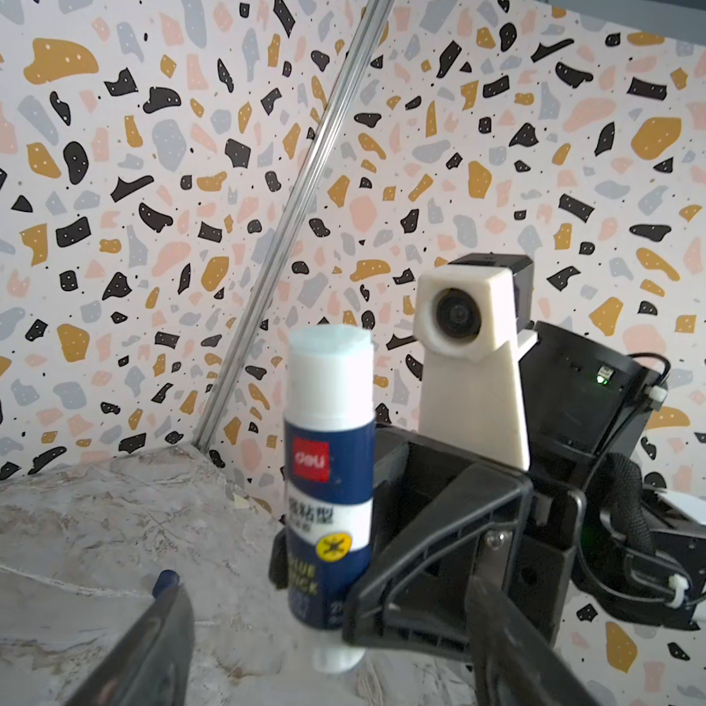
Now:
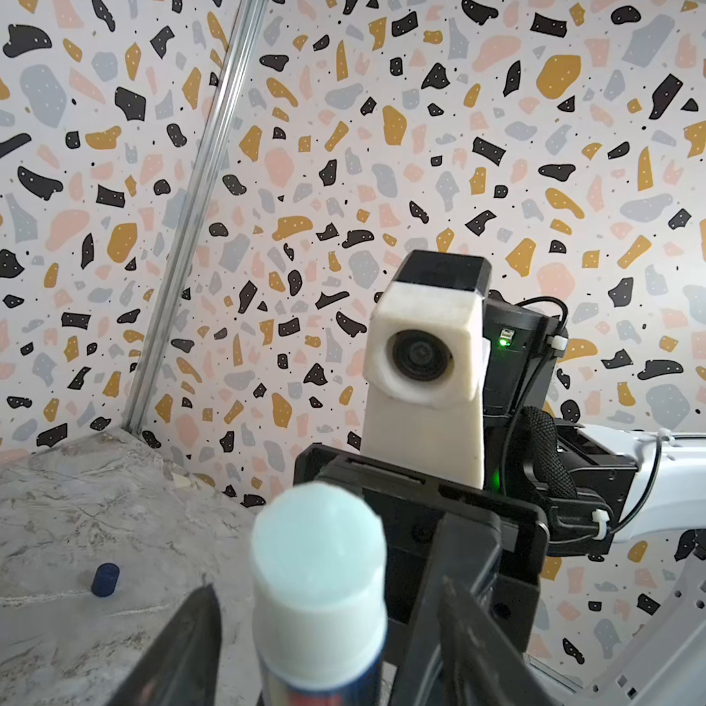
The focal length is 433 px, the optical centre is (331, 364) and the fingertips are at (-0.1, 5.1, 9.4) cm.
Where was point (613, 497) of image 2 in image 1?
[694, 568]
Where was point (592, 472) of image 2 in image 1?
[672, 536]
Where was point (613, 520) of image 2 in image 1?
[693, 590]
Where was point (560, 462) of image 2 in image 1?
[640, 515]
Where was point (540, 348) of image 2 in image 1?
[636, 397]
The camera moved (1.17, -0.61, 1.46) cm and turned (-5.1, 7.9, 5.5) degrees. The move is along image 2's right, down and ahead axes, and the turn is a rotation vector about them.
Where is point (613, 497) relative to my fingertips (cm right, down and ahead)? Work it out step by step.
Same point in image 1: (694, 568)
Lens distortion: small, but non-square pixels can throw off triangulation
Estimated depth ≈ 25.2 cm
Right of the camera ≈ 16.4 cm
Down from the camera ≈ 7.2 cm
Offset = (right, down, depth) - fingertips = (16.4, 7.2, 25.2) - (-0.1, 5.1, 9.4) = (16.5, 2.1, 15.8) cm
Between the fingers? no
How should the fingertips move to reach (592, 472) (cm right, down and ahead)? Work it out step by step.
Same point in image 1: (672, 536)
Lens distortion: small, but non-square pixels can throw off triangulation
Estimated depth ≈ 25.3 cm
Right of the camera ≈ 15.3 cm
Down from the camera ≈ 5.9 cm
Offset = (right, down, depth) - fingertips = (15.3, 5.9, 25.3) - (-0.1, 5.1, 9.4) = (15.4, 0.8, 15.9) cm
Between the fingers? no
